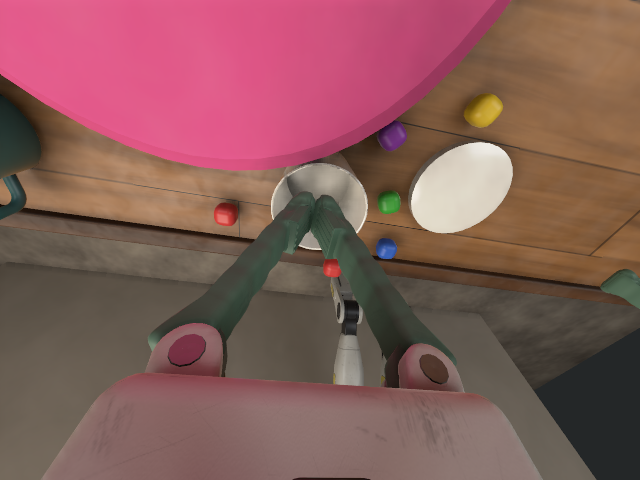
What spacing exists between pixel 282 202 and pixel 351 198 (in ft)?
0.266

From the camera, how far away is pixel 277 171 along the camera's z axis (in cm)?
28.2

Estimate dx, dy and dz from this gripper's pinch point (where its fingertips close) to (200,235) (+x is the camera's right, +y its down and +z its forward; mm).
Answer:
(-167, 16, 150)

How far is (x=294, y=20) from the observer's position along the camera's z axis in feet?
0.395

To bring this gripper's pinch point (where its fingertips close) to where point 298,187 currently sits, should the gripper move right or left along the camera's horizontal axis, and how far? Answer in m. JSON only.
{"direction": "left", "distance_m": 0.022}

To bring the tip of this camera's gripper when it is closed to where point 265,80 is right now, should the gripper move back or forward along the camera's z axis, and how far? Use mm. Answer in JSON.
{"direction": "back", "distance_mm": 40}

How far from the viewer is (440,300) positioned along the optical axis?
1.663 metres

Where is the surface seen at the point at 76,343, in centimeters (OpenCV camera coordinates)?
(-117.2, 49.8, 108.5)

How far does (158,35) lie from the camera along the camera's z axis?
0.123m

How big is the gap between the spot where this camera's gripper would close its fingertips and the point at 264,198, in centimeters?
14.9

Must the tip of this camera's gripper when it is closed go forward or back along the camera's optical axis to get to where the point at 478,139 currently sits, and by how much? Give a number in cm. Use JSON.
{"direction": "forward", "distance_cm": 9.0}

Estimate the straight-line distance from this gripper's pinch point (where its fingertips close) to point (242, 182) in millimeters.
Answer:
157

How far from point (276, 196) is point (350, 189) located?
0.099 m

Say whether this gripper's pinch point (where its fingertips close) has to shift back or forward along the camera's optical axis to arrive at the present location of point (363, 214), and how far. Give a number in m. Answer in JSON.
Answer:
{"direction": "forward", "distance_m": 0.047}

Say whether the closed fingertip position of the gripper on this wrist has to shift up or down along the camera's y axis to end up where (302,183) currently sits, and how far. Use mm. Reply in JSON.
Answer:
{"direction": "up", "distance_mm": 49}

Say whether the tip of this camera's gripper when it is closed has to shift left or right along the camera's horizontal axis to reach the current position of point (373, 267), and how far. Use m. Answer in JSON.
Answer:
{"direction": "right", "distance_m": 0.033}

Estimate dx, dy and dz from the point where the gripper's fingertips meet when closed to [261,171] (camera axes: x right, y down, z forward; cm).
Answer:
(-6.8, -6.3, 10.7)

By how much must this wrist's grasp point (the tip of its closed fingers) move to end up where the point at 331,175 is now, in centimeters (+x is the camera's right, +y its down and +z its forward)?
(2.0, -5.7, 10.2)

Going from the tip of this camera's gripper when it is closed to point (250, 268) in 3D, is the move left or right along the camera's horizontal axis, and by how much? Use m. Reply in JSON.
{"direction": "left", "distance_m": 0.025}

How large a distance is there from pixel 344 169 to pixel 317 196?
4.10 inches
